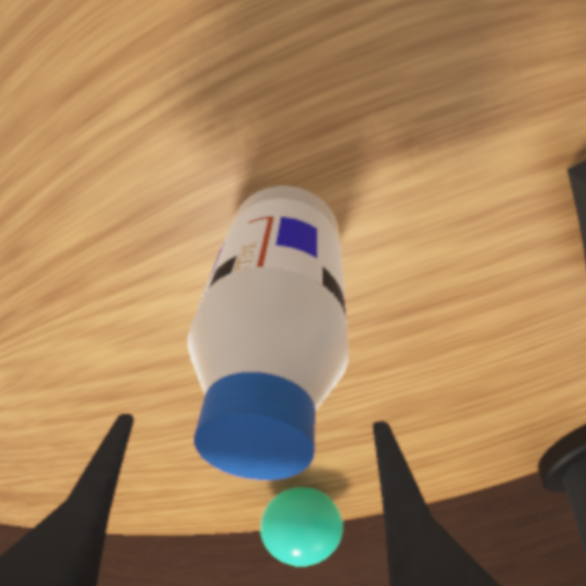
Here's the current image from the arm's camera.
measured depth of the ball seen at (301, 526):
26.8 centimeters.
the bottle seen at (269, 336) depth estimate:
10.3 centimeters.
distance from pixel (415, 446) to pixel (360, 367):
9.8 centimeters.
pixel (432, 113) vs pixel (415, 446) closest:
Pixel (432, 113).
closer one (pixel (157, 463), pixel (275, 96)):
Pixel (275, 96).
